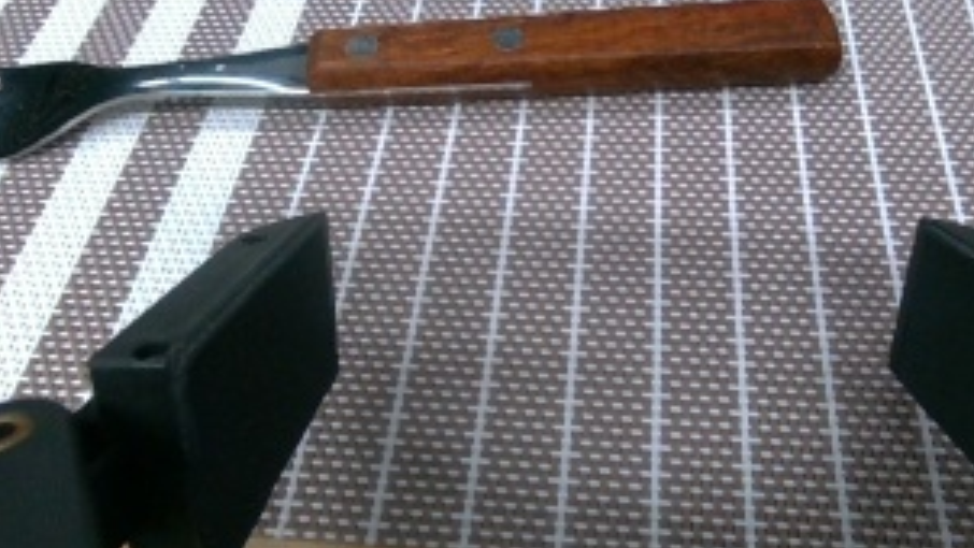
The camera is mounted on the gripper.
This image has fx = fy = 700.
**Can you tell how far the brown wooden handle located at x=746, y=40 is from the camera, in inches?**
Its depth is about 5.0 inches.

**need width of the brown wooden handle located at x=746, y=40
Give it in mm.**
That'd be about 14 millimetres.

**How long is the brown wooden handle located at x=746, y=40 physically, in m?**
That's around 0.098 metres.

